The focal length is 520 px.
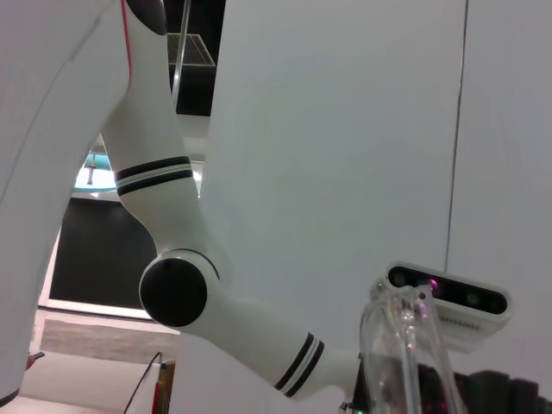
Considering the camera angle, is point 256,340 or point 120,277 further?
point 120,277

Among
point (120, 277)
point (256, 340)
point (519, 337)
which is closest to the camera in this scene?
point (256, 340)

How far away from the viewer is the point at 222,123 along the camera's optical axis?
2.660ft

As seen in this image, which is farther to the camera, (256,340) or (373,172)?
(373,172)

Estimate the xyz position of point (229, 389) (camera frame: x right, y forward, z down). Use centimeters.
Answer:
(-7.4, 75.1, 25.9)

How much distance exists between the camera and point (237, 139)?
2.634 feet

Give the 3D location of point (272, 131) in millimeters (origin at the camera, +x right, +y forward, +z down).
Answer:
(-15, 795, -118)

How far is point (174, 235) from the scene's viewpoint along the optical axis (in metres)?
0.480

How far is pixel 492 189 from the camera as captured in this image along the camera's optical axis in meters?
0.724

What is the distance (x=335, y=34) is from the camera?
2.635ft

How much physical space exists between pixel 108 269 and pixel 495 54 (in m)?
4.044

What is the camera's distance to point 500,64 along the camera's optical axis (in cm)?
75.0

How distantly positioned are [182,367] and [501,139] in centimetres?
56.0

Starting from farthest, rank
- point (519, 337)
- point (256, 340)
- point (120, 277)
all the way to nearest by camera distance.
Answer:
point (120, 277) → point (519, 337) → point (256, 340)

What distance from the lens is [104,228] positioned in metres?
4.393

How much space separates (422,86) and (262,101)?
0.238 m

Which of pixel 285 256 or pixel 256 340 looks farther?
pixel 285 256

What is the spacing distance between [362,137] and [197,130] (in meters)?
3.089

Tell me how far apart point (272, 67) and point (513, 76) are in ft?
1.143

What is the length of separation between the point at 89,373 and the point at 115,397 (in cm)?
40.6

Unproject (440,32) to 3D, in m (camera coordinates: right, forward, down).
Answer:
(0.233, 0.775, -0.259)

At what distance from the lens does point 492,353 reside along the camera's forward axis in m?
0.692

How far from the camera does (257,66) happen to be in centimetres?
81.6
